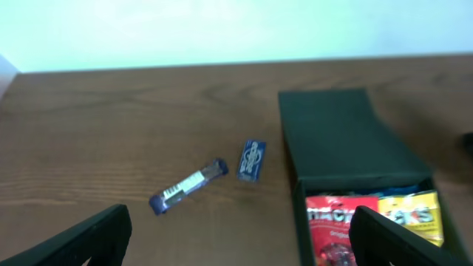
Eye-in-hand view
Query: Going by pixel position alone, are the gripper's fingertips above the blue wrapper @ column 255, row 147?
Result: No.
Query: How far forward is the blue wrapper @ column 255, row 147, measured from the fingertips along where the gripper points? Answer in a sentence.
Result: Measured along the approach axis, the fingertips are short of the blue wrapper @ column 255, row 147 by 32.5 cm.
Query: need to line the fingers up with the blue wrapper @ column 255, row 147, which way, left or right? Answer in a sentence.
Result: From the hand's current position, the blue wrapper @ column 255, row 147 is to the right.
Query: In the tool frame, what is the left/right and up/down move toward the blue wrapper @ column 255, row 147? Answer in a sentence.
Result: It's 3.1 cm to the right and 15.1 cm down in the gripper's frame.
